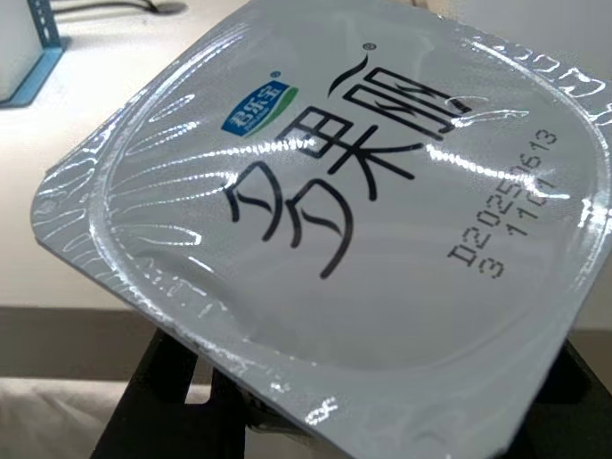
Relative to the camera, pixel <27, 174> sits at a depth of 54.2cm.
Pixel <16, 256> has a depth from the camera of 45.1cm.
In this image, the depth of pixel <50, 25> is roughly 73.6cm.
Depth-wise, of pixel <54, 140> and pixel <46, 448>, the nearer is pixel <54, 140>.
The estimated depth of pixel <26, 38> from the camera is 69.6cm.
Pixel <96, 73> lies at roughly 71.4cm from the camera.
